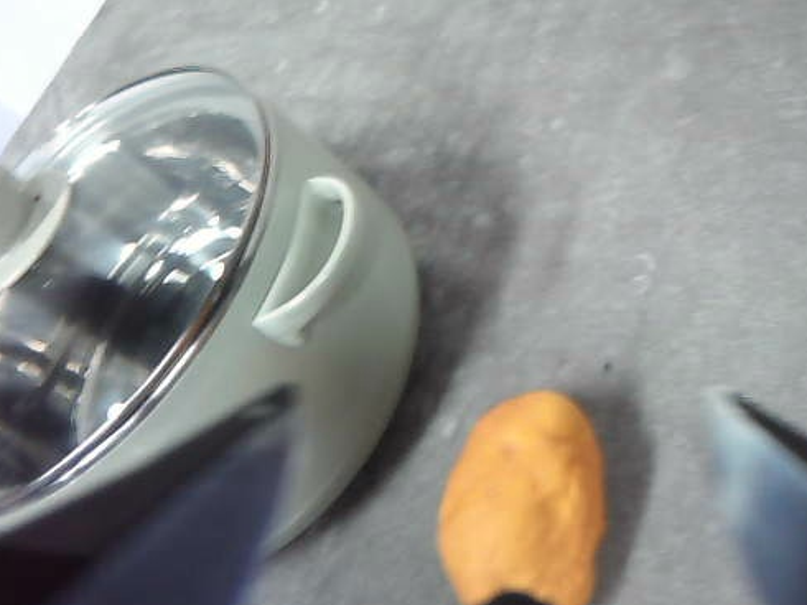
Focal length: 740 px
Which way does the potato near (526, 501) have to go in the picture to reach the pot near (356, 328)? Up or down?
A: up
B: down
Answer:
A
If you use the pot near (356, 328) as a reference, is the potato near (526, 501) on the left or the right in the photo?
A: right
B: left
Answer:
A
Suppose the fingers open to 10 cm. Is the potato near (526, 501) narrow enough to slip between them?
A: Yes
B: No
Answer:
A
